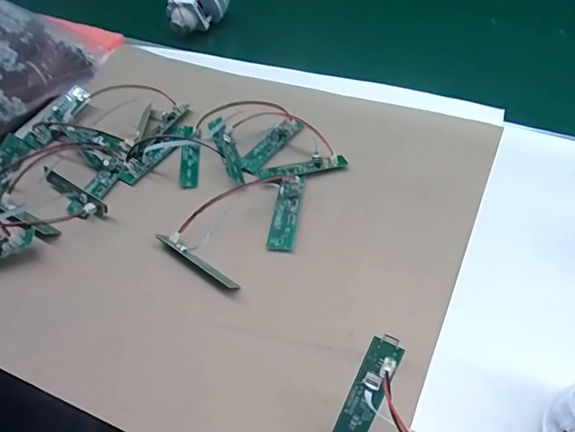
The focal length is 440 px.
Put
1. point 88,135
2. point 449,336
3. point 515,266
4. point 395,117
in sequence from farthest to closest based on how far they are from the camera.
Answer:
point 395,117, point 88,135, point 515,266, point 449,336

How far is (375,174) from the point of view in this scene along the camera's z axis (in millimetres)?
412

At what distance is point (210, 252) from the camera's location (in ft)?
1.142

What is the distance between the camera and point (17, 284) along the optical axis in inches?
14.64

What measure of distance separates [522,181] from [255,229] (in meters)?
0.236

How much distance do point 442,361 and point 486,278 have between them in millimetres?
78

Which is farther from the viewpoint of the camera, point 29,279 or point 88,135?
point 88,135

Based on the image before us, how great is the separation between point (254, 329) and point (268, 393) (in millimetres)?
45

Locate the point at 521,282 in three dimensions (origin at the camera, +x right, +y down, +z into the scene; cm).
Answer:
(17.6, 5.0, 33.0)

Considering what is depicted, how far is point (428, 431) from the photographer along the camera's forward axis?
264 millimetres

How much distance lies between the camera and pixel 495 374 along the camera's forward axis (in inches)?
11.46

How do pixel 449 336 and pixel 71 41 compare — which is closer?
pixel 449 336

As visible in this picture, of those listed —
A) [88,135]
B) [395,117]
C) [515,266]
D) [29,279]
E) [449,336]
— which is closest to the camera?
[449,336]

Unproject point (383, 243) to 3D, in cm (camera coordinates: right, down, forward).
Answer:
(7.8, 2.2, 35.3)

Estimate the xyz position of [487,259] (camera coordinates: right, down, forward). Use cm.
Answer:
(15.4, 3.4, 33.8)

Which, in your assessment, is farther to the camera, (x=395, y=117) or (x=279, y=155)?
(x=395, y=117)

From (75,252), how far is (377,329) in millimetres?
261

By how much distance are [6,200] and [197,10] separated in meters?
0.340

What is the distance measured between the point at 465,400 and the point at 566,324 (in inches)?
3.95

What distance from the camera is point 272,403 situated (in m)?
0.298

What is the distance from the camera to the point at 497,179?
0.385 m

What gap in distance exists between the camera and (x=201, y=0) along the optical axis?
585mm

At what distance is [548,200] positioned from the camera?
36.7cm
